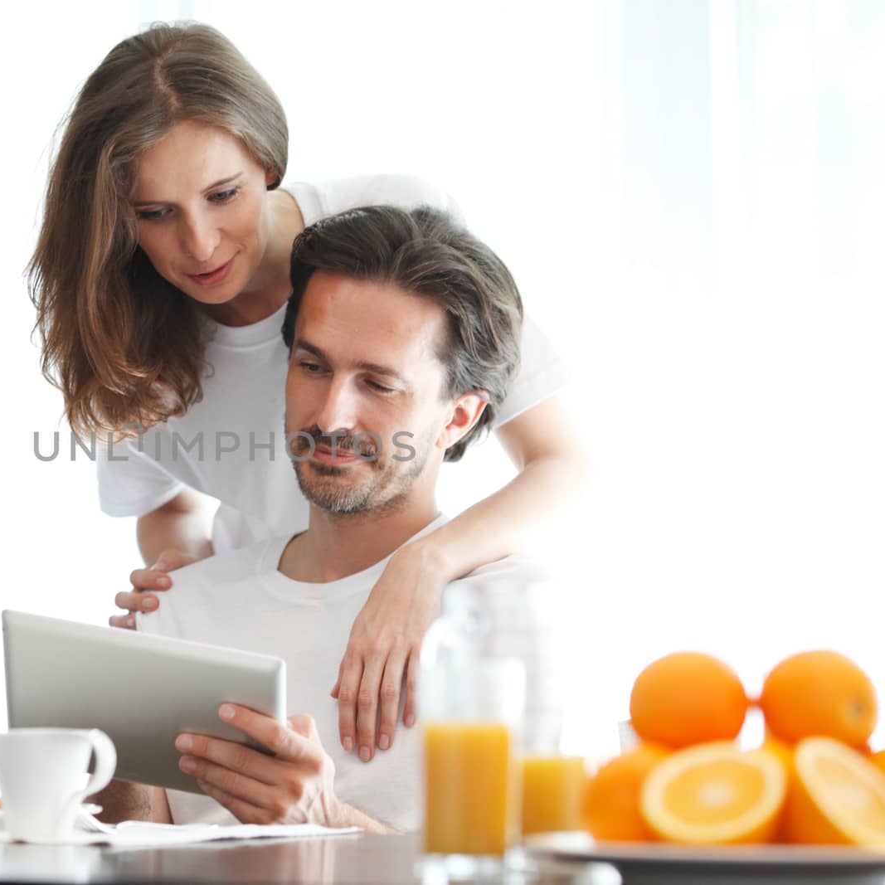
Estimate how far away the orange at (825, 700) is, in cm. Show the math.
Opposite edges: (759, 702), (878, 702)
Real span ≈ 7.7 cm
Apparent span = 878 - 759 = 119 px
Focal length ≈ 3760 px
Distance = focal length × real span / apparent span = 3760 × 7.7 / 119 = 243.3 cm
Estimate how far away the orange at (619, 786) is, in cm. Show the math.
Opposite edges: (643, 743), (643, 841)
Real span ≈ 6.3 cm
Apparent span = 841 - 743 = 98 px
Distance = focal length × real span / apparent span = 3760 × 6.3 / 98 = 241.7 cm
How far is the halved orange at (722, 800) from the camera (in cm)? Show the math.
Opposite edges: (640, 794), (786, 794)
Real span ≈ 9.4 cm
Apparent span = 786 - 640 = 146 px
Distance = focal length × real span / apparent span = 3760 × 9.4 / 146 = 242.1 cm
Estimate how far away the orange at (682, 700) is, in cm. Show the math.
Opposite edges: (629, 702), (750, 702)
Real span ≈ 7.9 cm
Apparent span = 750 - 629 = 121 px
Distance = focal length × real span / apparent span = 3760 × 7.9 / 121 = 245.5 cm
